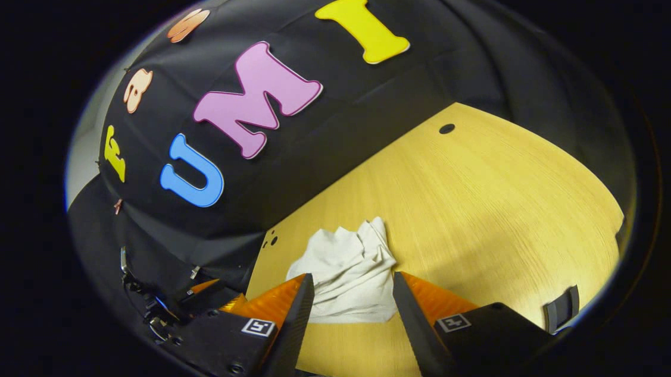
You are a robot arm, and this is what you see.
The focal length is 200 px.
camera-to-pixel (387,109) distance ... 59.7 centimetres.
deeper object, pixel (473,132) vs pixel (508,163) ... Pixel (473,132).
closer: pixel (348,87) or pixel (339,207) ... Pixel (348,87).
